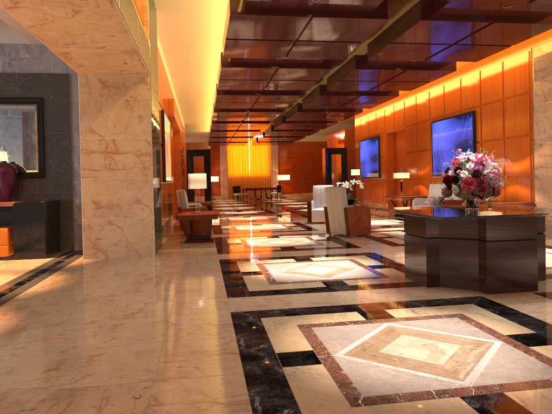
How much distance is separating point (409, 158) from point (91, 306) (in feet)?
38.0

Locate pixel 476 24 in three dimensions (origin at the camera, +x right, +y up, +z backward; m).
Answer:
(2.88, 2.35, -6.86)

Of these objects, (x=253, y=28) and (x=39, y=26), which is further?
(x=253, y=28)

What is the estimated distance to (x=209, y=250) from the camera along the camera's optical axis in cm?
774

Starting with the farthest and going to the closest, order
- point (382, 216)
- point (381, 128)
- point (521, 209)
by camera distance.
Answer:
1. point (381, 128)
2. point (382, 216)
3. point (521, 209)

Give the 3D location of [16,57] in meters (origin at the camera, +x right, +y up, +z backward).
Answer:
(-4.30, 2.15, -7.90)

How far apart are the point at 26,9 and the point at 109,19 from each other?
0.73 metres

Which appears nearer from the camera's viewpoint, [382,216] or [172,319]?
[172,319]

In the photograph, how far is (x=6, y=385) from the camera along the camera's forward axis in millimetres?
2637

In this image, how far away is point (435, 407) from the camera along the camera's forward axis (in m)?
2.27

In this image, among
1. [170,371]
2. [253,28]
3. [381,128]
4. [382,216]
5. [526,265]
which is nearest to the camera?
[170,371]

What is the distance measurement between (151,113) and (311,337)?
194 inches

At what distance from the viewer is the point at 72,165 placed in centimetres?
805

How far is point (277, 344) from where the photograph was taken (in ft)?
10.5

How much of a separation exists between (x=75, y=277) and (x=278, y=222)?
733cm

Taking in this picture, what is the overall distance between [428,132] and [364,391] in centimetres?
1144

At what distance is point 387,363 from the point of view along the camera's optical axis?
283cm

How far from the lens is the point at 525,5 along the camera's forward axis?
6395 millimetres

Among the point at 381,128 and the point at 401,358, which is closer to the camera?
the point at 401,358

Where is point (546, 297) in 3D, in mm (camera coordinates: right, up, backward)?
(2421, -980, -4278)

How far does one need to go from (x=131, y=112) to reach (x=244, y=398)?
5596 mm

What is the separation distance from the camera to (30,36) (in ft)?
24.9

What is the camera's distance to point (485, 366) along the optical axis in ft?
9.04
